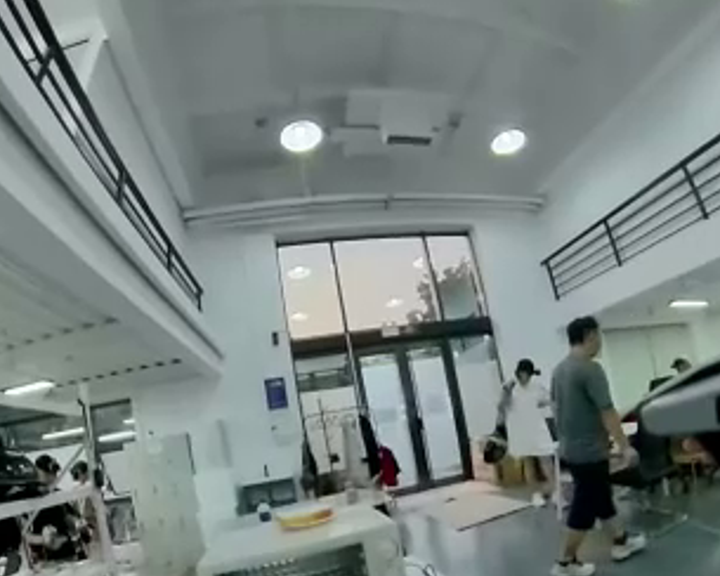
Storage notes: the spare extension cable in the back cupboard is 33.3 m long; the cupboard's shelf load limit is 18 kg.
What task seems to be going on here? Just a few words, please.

No clear task; people walking around

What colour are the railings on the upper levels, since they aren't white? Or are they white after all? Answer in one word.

Black

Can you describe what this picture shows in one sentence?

A bright, high-ceilinged indoor space with railed upper levels on both sides, tall glass doors and windows at the far end, a clothes rack, and several people around the room.

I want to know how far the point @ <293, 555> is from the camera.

0.54 m

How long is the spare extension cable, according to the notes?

The spare extension cable is 33.3 m long.

